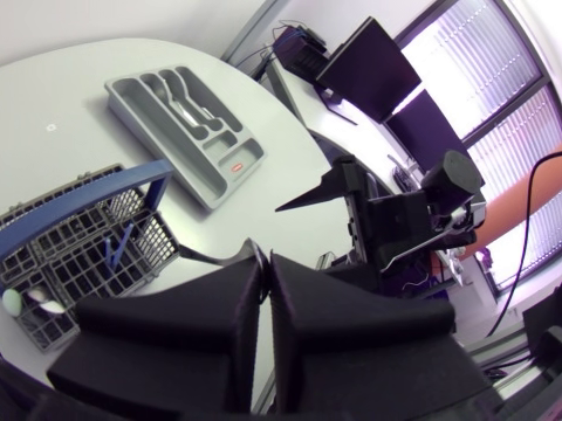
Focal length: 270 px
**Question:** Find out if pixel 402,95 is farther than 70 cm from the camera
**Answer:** yes

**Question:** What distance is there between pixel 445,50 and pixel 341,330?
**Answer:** 258 cm

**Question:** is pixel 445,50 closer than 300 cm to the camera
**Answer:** yes

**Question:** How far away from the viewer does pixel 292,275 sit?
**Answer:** 8 cm

